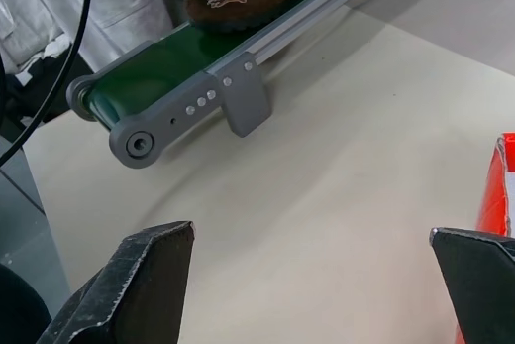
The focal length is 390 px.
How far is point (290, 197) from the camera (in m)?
0.27
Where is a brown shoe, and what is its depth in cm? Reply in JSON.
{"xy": [229, 4], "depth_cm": 30.3}
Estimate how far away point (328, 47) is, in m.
0.36
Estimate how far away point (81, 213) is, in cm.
31.1
